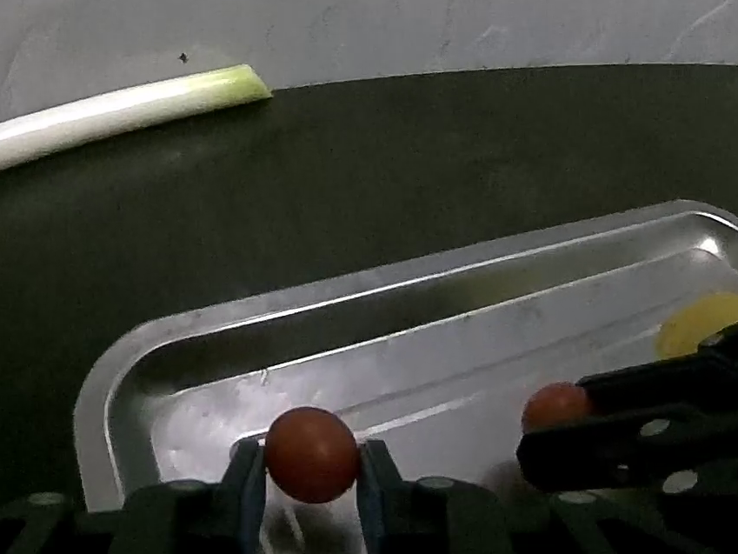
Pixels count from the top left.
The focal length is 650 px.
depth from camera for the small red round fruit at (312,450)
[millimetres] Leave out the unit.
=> 154
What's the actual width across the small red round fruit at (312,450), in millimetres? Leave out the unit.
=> 25
